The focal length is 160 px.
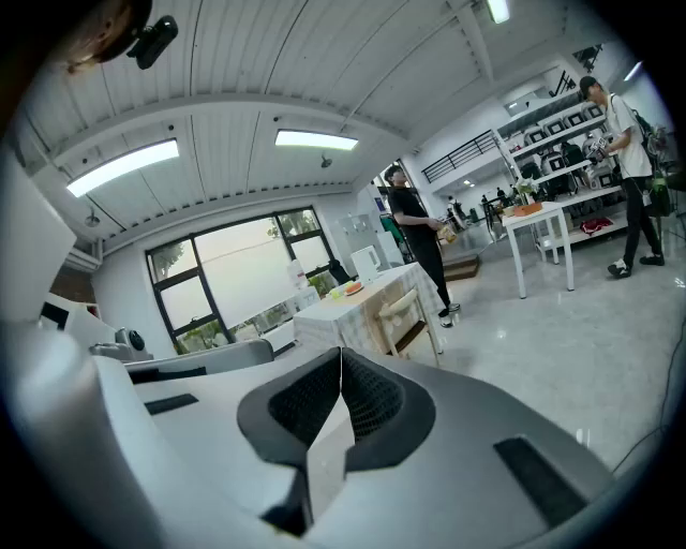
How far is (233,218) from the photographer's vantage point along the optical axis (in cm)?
258.7

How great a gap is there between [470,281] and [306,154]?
3.230 metres

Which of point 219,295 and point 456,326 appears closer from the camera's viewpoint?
point 456,326

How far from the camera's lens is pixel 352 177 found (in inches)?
144.17

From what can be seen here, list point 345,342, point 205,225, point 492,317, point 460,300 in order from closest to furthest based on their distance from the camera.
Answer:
1. point 345,342
2. point 492,317
3. point 460,300
4. point 205,225

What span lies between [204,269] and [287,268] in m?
1.525

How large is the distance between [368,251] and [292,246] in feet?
7.853

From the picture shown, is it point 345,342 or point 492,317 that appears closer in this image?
point 345,342

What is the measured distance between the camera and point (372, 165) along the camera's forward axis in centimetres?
325.2

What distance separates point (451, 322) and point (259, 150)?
10.238ft

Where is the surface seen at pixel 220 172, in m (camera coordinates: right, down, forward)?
(-1.744, -1.407, 1.734)

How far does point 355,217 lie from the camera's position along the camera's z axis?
133.45 inches

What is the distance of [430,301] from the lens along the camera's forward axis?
3.533 ft

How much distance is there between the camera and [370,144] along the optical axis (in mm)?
2584

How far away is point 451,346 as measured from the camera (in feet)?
3.715

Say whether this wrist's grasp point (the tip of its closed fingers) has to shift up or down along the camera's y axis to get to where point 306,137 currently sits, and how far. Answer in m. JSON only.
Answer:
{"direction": "up", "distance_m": 1.601}

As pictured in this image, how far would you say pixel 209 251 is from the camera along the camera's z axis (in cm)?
239.9

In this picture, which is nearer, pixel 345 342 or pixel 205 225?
pixel 345 342

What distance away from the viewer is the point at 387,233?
3752mm

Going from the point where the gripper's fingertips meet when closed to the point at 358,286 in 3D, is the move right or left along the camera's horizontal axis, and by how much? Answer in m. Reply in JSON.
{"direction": "right", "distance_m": 0.098}

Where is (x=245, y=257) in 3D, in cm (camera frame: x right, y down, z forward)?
(-182.7, -26.6, 273.9)

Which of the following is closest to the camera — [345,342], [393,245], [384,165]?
[345,342]

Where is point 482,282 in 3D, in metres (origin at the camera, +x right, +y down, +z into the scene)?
(1.862, 0.139, 1.799)

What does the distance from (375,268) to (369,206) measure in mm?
3512

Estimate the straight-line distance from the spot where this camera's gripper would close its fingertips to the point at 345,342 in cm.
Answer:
60.2

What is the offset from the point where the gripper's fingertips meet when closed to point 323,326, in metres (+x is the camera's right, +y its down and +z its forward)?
(-0.093, 0.202, 0.631)

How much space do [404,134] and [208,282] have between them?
4455mm
